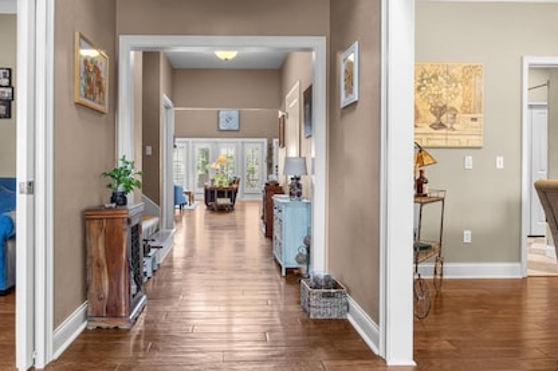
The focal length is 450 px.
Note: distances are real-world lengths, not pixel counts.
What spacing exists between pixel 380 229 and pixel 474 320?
4.12ft

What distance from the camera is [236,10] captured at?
391cm

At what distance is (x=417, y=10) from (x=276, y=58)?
4364 mm

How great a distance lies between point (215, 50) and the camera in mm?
4025

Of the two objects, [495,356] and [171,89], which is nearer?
[495,356]

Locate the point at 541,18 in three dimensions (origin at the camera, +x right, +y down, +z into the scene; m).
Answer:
(2.56, -1.66, 4.67)

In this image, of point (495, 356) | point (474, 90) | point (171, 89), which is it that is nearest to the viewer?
point (495, 356)

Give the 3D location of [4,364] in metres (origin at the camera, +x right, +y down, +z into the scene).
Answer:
(-1.50, 0.98, 2.38)

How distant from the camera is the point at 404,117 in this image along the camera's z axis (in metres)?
2.57

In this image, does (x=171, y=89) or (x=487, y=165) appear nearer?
(x=487, y=165)

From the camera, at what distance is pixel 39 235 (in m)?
2.36

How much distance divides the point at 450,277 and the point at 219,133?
361 inches

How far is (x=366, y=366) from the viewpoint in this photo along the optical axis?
255 cm

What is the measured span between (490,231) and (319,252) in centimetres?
182

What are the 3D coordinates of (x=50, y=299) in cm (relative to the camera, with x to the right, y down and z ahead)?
(-128, 64, 245)

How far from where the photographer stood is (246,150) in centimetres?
1327

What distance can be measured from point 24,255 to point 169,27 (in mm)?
2363

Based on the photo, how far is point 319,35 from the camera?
4.00 meters

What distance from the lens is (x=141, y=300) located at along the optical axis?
335 centimetres

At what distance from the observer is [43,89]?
7.70ft

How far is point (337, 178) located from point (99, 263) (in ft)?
6.40

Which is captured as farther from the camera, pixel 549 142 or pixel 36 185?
pixel 549 142

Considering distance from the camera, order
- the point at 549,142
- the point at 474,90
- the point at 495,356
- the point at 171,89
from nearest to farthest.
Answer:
the point at 495,356, the point at 474,90, the point at 549,142, the point at 171,89
